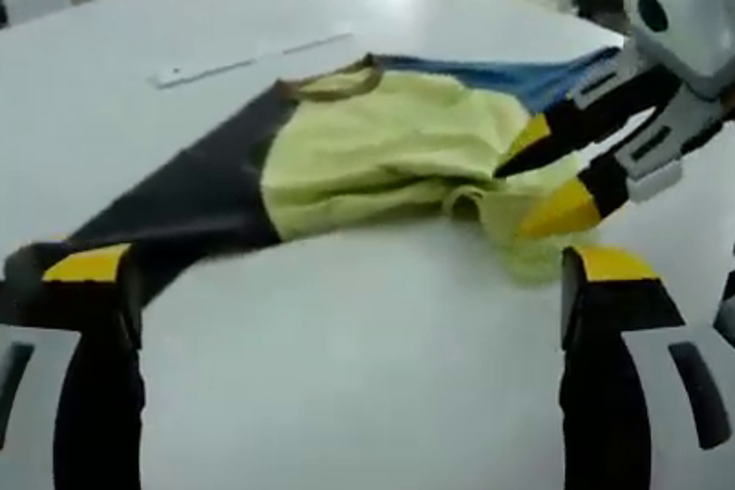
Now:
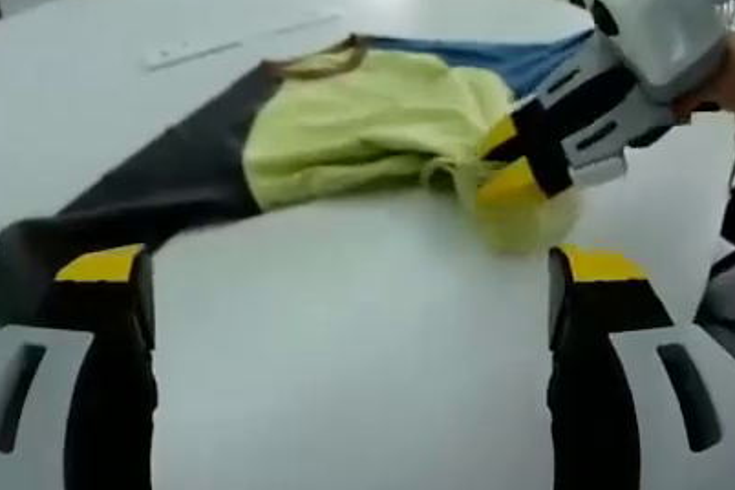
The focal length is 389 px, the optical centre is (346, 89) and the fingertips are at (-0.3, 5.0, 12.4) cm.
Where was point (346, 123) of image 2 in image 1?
[365, 148]
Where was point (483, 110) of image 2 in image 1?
[501, 134]
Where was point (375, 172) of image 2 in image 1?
[398, 201]
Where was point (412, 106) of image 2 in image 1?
[431, 131]
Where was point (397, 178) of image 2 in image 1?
[419, 207]
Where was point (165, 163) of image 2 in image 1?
[179, 188]
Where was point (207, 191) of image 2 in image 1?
[224, 218]
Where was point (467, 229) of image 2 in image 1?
[489, 260]
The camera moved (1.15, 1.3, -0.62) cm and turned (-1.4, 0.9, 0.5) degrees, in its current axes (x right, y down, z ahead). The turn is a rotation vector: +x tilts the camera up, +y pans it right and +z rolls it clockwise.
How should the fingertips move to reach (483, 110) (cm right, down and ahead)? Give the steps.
In image 1: (501, 134)
Lens distortion: too large to triangulate
Depth by eye ≈ 34.5 cm
Right of the camera ≈ 12.7 cm
Down from the camera ≈ 2.0 cm
From the fingertips = (right, down, depth) − fingertips = (12.7, 2.0, 34.5) − (-0.3, 5.0, 12.4) = (13.0, -3.0, 22.1) cm
Would the fingertips close on that exact spot? no
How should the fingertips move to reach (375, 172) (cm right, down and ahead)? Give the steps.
In image 1: (398, 201)
Lens distortion: too large to triangulate
Depth by eye ≈ 27.2 cm
Right of the camera = (x − centre x) × depth ÷ focal length = (375 − 346) × 27.2 ÷ 389 = 2.0 cm
Down from the camera = (y − centre y) × depth ÷ focal length = (172 − 89) × 27.2 ÷ 389 = 5.8 cm
From the fingertips = (right, down, depth) − fingertips = (2.0, 5.8, 27.2) − (-0.3, 5.0, 12.4) = (2.3, 0.8, 14.8) cm
Would the fingertips close on that exact spot? no
